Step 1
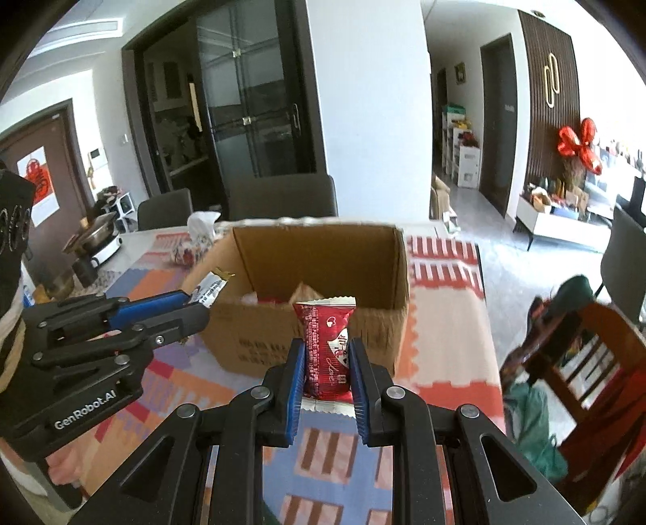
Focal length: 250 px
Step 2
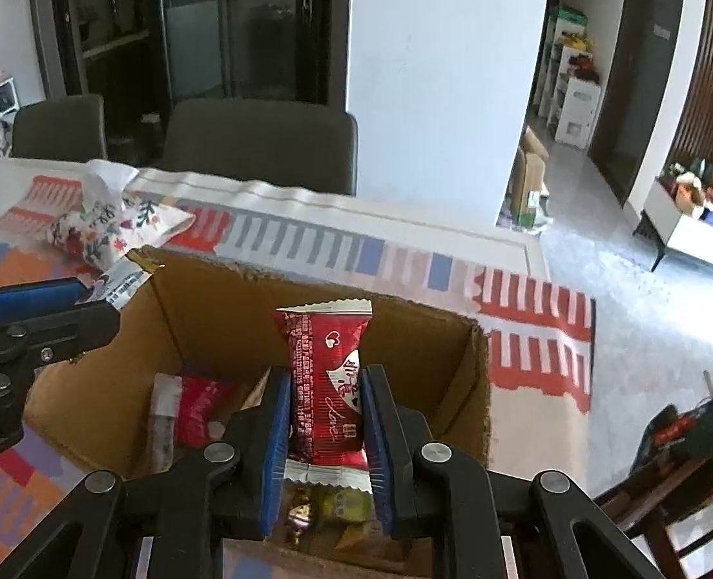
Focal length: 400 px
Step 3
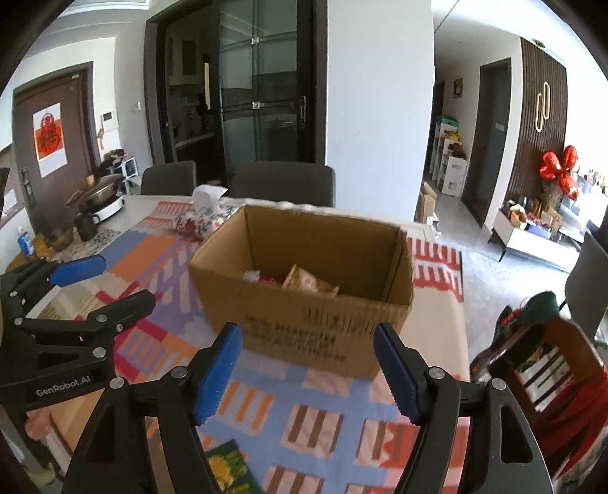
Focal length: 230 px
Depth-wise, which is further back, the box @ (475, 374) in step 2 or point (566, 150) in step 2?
point (566, 150) in step 2
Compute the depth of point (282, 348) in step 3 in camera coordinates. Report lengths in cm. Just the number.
26.8
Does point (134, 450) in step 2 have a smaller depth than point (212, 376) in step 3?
no
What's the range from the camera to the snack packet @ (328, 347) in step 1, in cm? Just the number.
10.7
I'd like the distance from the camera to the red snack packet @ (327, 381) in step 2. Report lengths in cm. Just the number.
10.8
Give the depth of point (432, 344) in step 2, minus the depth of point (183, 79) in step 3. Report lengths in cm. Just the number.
-152.8
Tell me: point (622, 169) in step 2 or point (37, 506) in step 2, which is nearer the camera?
point (37, 506) in step 2
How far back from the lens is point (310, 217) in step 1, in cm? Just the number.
71.8
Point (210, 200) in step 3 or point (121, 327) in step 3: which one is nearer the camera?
point (121, 327) in step 3
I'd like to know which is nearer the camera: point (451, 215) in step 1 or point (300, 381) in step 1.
point (300, 381) in step 1
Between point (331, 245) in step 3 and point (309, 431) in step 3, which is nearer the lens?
point (309, 431) in step 3
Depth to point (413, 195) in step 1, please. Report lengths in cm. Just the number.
130.9
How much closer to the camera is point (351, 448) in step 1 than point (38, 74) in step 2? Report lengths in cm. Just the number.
104.7
